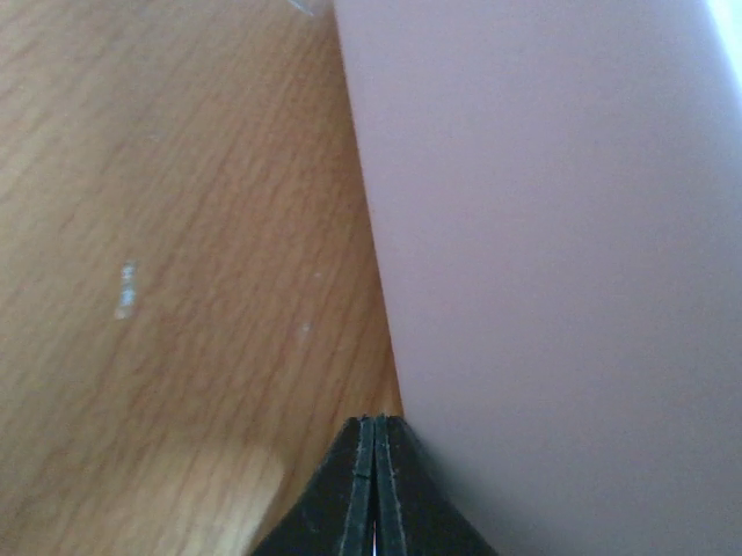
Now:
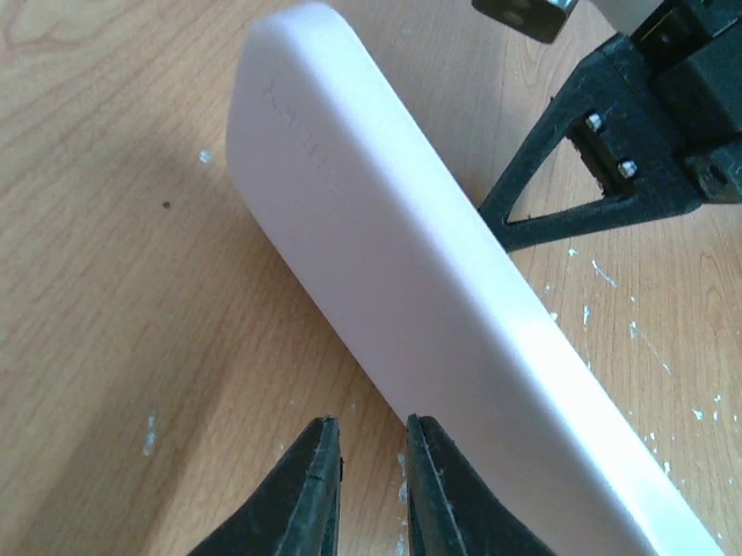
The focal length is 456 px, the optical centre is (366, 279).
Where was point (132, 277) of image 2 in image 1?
[100, 74]
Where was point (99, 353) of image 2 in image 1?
[48, 168]
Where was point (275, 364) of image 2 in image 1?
[296, 224]
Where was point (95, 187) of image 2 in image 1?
out of view
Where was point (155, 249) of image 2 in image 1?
[134, 45]
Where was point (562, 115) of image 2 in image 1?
out of view
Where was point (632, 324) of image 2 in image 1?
hidden
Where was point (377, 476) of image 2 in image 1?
hidden
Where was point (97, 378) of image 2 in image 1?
[46, 201]
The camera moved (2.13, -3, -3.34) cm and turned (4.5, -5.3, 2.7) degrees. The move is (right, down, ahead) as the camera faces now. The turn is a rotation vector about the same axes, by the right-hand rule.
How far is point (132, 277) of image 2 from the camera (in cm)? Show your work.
In image 1: (100, 74)
Lens distortion: small
Corrected for the turn = (100, 74) rotated by (-4.5, 5.3, -2.7) degrees = (153, 135)
Parallax in y = 135 − 277 = -142 px
Pixels from centre = 135 − 279 = -144 px
Depth = (focal length × move down − pixels from centre × move ahead) / parallax = (456 × (-3) − (-144) × (-3.34)) / (-142) = (-1368 − 480.96) / (-142) = -1848.96 / (-142) = 13.0 cm
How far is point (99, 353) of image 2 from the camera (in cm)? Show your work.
In image 1: (48, 168)
Lens distortion: small
Corrected for the turn = (48, 168) rotated by (-4.5, 5.3, -2.7) degrees = (107, 223)
Parallax in y = 223 − 353 = -130 px
Pixels from centre = 223 − 279 = -56 px
Depth = (focal length × move down − pixels from centre × move ahead) / parallax = (456 × (-3) − (-56) × (-3.34)) / (-130) = (-1368 − 187.04) / (-130) = -1555.04 / (-130) = 12.0 cm
